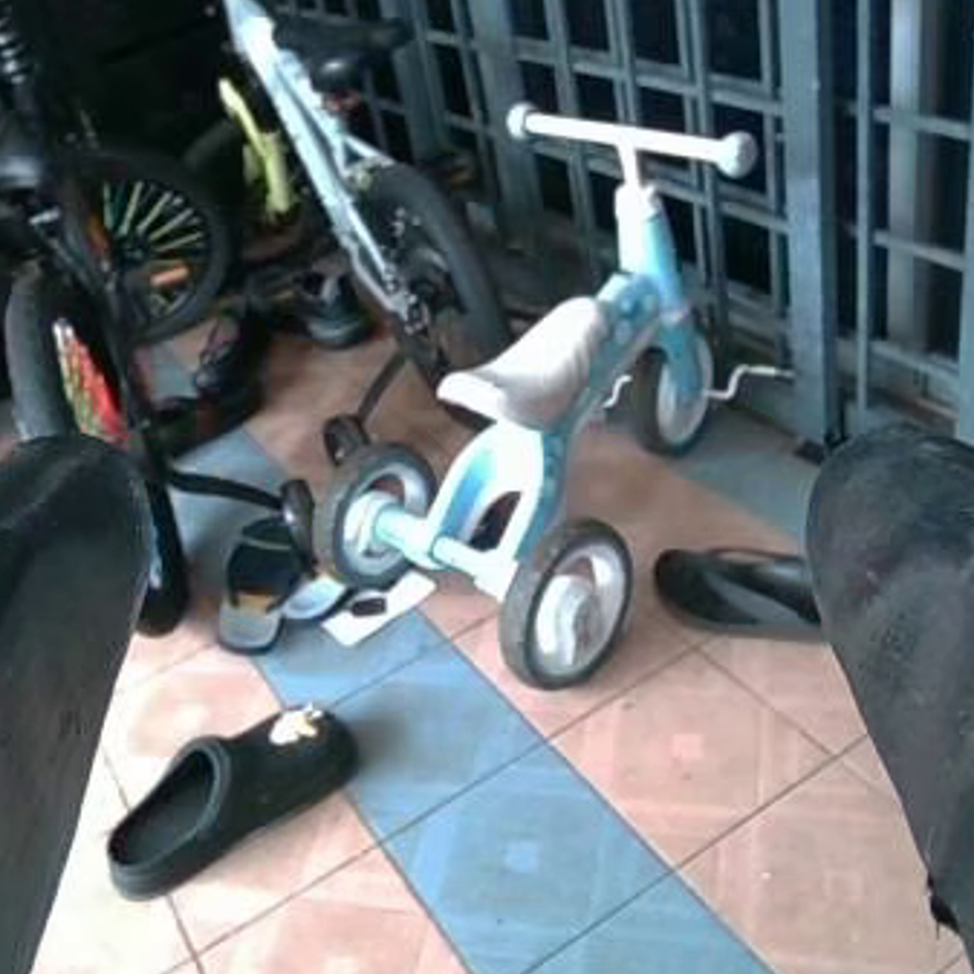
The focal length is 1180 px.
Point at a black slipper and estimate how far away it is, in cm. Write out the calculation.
Pixel: (218, 790)
Edge pixels: (107, 861), (339, 720)
Size in pixels = sqrt((339 - 107)**2 + (861 - 720)**2) = 271 px
Physical size ~ 25.4 cm
Distance from the camera = focal length * physical size / size in pixels = 1180 * 25.4 / 271 = 110.6 cm
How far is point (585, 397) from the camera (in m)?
1.267
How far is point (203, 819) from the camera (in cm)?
109.5
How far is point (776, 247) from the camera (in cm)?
133.8
